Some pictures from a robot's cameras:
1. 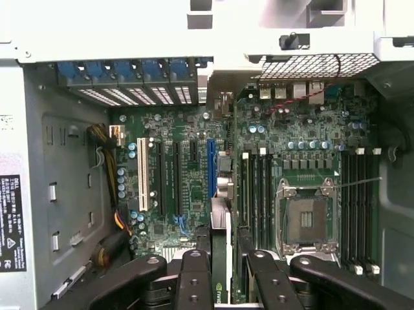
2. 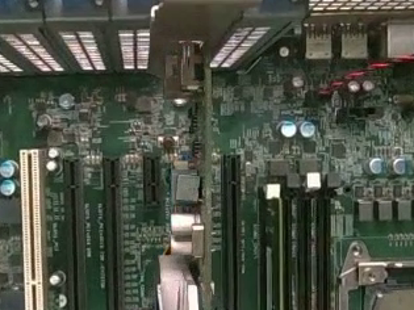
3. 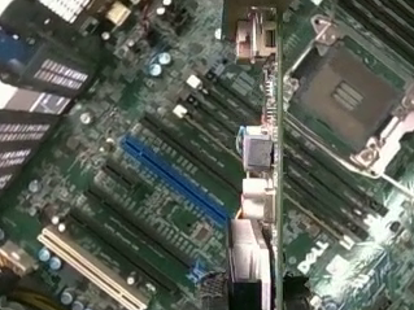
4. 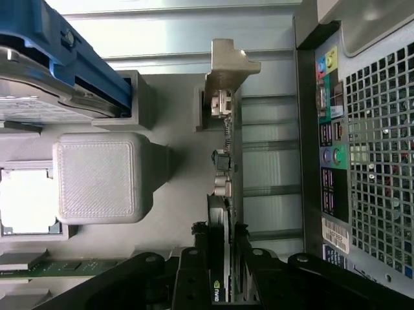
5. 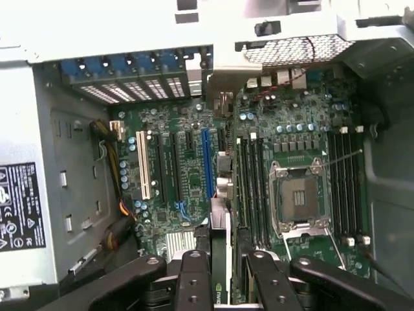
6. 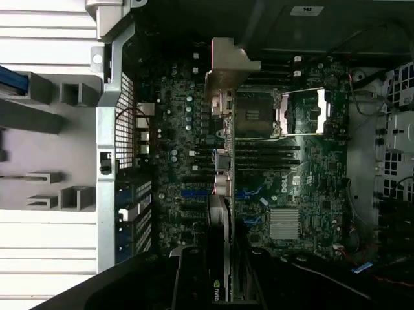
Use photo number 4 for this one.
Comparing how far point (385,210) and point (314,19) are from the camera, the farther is point (314,19).
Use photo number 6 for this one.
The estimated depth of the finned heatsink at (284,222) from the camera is 14.6 inches.
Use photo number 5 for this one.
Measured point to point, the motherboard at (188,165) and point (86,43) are 7.4 inches apart.
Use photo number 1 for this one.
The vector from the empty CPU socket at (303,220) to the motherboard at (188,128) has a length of 7.1 inches.
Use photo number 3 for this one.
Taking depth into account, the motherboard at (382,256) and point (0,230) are 10.3 inches apart.
